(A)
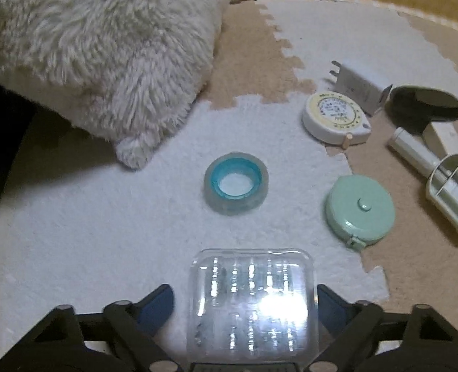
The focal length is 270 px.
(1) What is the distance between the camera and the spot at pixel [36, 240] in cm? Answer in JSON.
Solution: {"result_cm": 18.4}
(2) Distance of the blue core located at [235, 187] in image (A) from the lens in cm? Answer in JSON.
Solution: {"result_cm": 18.9}
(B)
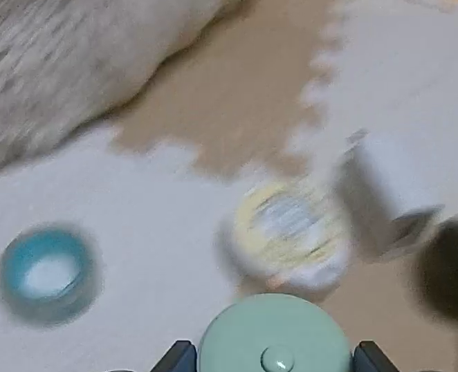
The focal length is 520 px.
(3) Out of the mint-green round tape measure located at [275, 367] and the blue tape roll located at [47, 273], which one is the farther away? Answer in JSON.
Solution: {"result": "blue tape roll"}
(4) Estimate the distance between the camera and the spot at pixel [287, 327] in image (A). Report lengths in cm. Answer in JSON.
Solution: {"result_cm": 13.5}
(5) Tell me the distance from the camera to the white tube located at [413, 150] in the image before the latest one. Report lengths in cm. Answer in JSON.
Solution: {"result_cm": 18.0}
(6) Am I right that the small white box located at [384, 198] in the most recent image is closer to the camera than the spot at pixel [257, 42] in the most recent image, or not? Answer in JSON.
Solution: {"result": true}
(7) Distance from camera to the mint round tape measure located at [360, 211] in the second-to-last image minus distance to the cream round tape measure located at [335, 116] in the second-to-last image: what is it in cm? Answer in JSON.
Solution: {"result_cm": -4.1}
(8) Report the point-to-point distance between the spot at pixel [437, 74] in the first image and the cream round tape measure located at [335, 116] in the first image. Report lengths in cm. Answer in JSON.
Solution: {"result_cm": 23.6}
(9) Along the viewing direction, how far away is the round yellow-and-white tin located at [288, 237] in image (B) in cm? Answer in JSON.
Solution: {"result_cm": 21.7}
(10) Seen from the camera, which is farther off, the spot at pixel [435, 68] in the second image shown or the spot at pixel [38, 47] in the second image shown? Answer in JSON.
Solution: {"result": "spot at pixel [435, 68] in the second image shown"}
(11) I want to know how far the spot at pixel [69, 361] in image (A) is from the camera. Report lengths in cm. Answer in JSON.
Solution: {"result_cm": 5.2}
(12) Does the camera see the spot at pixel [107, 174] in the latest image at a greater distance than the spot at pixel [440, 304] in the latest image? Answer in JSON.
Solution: {"result": true}
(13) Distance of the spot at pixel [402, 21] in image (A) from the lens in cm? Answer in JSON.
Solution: {"result_cm": 36.2}
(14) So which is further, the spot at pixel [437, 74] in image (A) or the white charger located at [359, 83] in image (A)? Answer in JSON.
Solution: {"result": "spot at pixel [437, 74] in image (A)"}
